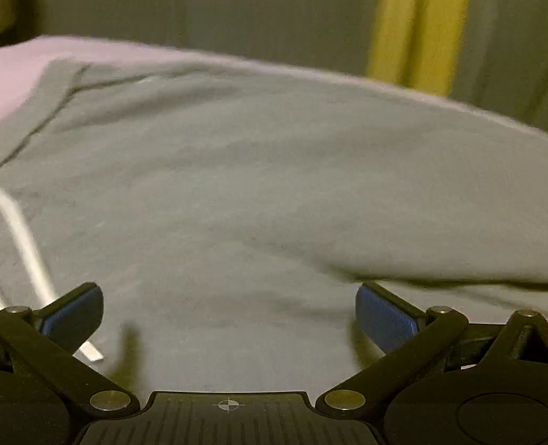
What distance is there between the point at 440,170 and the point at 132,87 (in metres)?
0.253

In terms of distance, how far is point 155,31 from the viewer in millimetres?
1268

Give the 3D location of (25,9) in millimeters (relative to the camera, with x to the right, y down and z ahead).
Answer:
(-1005, -870, 1220)

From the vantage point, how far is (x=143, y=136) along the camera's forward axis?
0.258 m

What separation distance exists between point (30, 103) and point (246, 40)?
1.053 m

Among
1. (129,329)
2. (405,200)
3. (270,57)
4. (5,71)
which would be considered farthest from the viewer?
(270,57)

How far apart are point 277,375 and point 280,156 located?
0.138 m

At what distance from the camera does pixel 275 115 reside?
289 millimetres

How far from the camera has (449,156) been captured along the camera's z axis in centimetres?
27.0

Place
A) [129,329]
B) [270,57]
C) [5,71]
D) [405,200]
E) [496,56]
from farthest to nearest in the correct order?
[270,57]
[496,56]
[5,71]
[405,200]
[129,329]

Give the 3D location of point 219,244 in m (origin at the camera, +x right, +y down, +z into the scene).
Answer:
(-0.027, 0.012, 0.202)

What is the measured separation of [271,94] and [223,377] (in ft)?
0.776

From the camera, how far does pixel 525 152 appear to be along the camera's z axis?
0.903ft

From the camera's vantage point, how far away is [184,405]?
0.203 feet

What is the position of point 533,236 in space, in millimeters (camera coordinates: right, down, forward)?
(175, 13, 224)

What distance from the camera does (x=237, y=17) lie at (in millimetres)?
1160

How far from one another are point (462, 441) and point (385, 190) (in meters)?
0.203

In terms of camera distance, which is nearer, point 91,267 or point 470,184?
point 91,267

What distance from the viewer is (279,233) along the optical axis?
0.207 meters

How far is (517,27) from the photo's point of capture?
0.912m

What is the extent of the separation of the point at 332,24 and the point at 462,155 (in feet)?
3.255

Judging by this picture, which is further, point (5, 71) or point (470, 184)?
point (5, 71)

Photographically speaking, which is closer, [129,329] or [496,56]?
[129,329]
